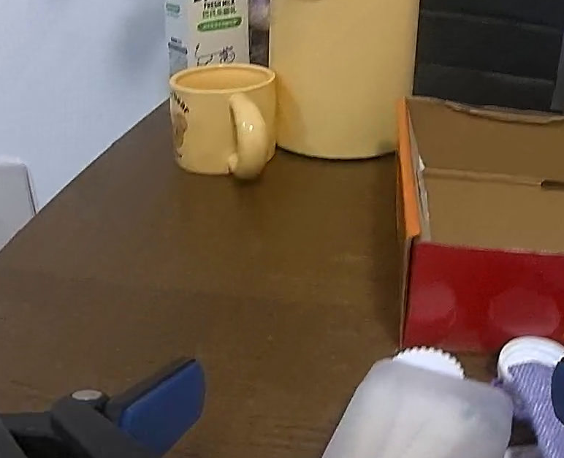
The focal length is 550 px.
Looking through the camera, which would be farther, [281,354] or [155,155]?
[155,155]

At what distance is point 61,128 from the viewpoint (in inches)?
33.61

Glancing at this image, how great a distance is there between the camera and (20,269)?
361 millimetres

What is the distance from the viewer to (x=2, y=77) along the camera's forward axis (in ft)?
2.724

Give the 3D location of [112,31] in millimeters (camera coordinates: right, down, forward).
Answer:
(-262, -290, 753)

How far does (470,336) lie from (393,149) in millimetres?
269

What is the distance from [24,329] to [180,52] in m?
0.362

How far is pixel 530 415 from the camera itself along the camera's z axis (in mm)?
193

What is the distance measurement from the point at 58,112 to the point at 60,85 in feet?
0.157

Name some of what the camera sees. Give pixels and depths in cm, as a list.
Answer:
- yellow thermos (343,23): 43.6 cm
- translucent white bottle (420,441): 18.5 cm
- yellow mug (222,118): 44.5 cm

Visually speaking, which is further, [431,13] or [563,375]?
[431,13]

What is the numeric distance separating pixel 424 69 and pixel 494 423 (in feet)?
1.550

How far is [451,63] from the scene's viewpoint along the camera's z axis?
0.569 meters

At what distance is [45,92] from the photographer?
0.828 metres

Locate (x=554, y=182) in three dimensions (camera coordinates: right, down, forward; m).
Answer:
(0.243, -0.042, 0.448)

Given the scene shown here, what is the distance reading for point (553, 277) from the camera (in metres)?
0.237

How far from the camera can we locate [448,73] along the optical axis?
57.5 cm

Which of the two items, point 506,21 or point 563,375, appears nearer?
point 563,375
